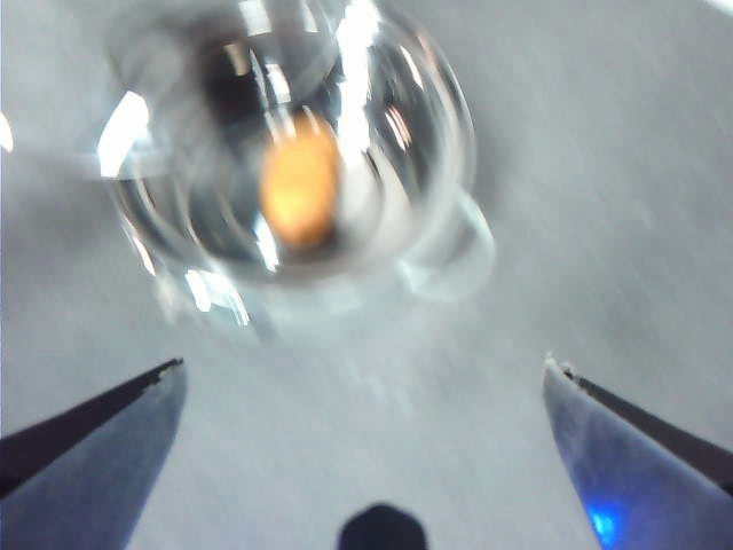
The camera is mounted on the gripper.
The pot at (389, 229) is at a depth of 0.433 m.
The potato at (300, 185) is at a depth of 0.383 m.
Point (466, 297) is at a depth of 0.462 m.
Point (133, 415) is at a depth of 0.089 m.
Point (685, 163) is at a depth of 0.508 m.
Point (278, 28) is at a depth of 0.422 m.
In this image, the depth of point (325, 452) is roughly 0.088 m.
